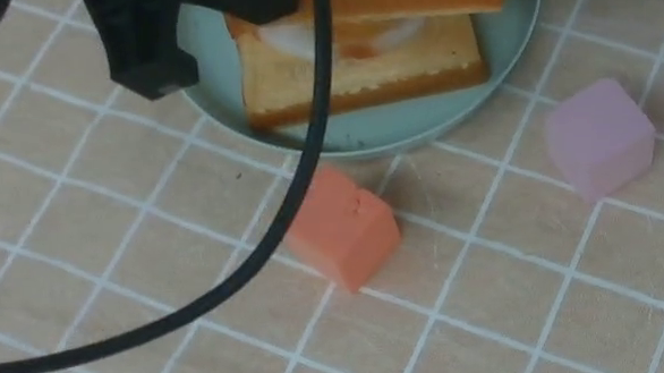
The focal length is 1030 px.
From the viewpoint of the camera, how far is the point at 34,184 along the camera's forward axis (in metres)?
0.517

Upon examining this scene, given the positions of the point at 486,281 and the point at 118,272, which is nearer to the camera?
the point at 486,281

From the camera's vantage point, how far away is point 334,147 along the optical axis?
48.8cm

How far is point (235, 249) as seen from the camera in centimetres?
47.7

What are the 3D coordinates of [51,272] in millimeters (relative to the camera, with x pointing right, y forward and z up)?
(-125, 491, -40)

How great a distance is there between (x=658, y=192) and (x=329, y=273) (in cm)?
15.1

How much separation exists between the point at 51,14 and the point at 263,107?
14.3 centimetres

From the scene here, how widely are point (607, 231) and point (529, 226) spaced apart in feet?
0.115

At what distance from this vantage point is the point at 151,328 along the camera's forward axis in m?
0.455

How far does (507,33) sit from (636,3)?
0.067 m

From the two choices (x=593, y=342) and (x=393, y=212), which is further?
(x=393, y=212)

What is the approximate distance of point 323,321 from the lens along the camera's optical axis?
451 mm

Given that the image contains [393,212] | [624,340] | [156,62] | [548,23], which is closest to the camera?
[156,62]

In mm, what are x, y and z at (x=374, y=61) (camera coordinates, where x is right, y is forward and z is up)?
(20, 488, 58)

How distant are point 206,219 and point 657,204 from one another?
8.08 inches

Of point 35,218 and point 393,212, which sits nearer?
point 393,212

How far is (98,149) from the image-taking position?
0.519 m

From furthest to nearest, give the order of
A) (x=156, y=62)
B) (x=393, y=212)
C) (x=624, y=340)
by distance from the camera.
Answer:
1. (x=393, y=212)
2. (x=624, y=340)
3. (x=156, y=62)

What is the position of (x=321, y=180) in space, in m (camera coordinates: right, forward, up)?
(-0.004, 0.444, 0.002)

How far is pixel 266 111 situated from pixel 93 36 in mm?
117

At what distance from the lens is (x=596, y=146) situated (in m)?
0.426

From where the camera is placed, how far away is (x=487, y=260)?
0.449m

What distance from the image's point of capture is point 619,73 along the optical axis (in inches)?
18.94
